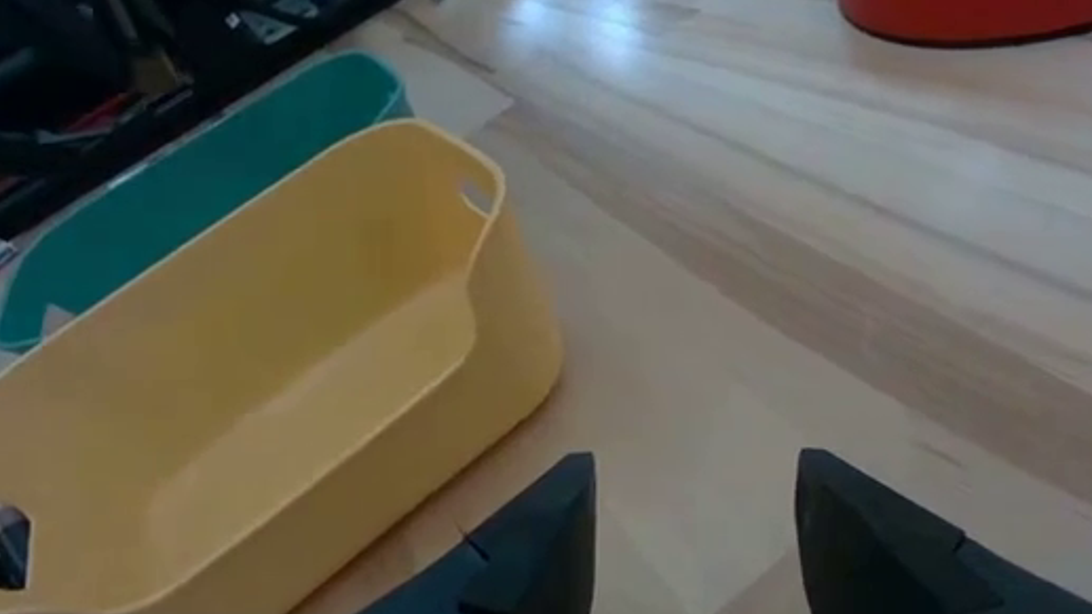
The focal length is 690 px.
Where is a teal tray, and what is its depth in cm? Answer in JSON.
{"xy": [182, 193], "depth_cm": 28.1}
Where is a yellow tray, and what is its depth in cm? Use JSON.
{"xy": [248, 410], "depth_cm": 22.8}
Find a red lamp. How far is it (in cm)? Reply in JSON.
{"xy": [928, 9], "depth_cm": 23.8}
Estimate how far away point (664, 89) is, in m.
0.297
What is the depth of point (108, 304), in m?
0.198
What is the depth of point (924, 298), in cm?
17.3
